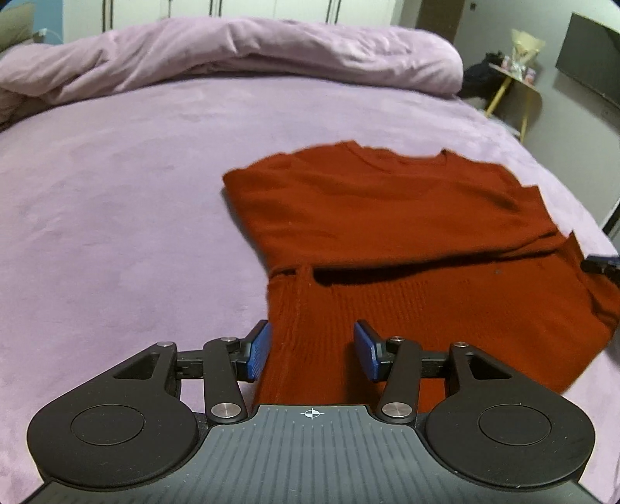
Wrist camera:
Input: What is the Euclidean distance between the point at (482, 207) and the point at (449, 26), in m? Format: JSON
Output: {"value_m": 3.441}
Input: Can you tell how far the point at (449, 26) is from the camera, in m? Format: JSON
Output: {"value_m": 2.211}
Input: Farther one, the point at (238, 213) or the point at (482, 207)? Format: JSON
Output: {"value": "point at (482, 207)"}
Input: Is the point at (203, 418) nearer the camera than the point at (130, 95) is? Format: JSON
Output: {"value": true}
